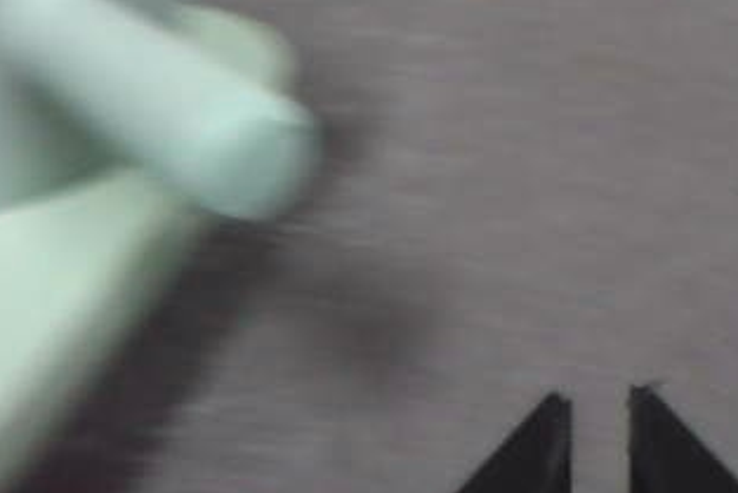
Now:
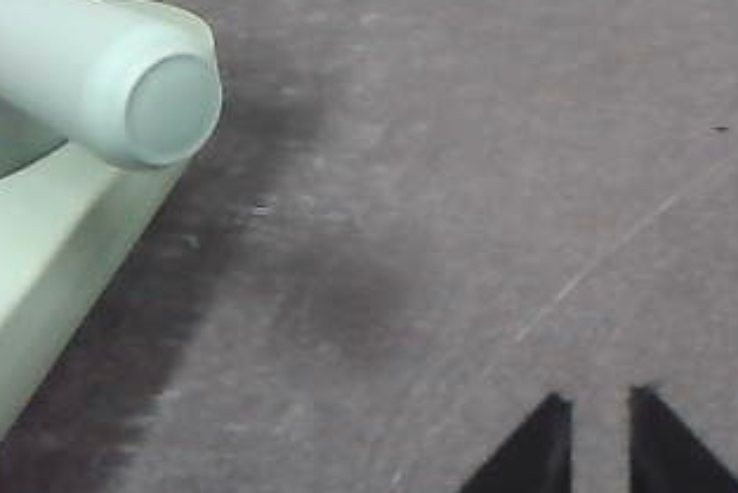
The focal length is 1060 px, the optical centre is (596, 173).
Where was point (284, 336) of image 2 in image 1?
[313, 357]
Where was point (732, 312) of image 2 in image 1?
[731, 382]
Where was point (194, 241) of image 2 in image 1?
[232, 255]
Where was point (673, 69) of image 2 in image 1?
[703, 126]
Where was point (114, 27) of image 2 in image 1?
[208, 90]
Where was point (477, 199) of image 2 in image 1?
[504, 239]
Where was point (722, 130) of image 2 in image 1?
out of view
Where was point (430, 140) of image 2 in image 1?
[465, 173]
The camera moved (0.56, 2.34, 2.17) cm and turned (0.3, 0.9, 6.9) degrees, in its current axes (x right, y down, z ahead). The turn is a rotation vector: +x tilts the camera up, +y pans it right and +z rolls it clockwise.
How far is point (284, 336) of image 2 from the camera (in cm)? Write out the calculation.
Same point in image 1: (313, 357)
Lens distortion: small
Without the rotation = (313, 357) rotated by (-0.3, -0.9, -6.9) degrees = (319, 397)
Disparity in y = 397 - 336 = 61 px
Pixels from centre = 397 - 173 = 224 px
Depth = (focal length * move down - pixels from centre * move ahead) / disparity = (1060 * 2.34 - 224 * 2.17) / 61 = (2480.4 - 486.08) / 61 = 1994.32 / 61 = 32.7 cm
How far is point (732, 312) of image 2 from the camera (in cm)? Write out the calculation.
Same point in image 1: (731, 382)
Lens distortion: small
Without the rotation = (731, 382) rotated by (-0.3, -0.9, -6.9) degrees = (739, 371)
Disparity in y = 371 - 312 = 59 px
Pixels from centre = 371 - 173 = 198 px
Depth = (focal length * move down - pixels from centre * move ahead) / disparity = (1060 * 2.34 - 198 * 2.17) / 59 = (2480.4 - 429.66) / 59 = 2050.74 / 59 = 34.8 cm
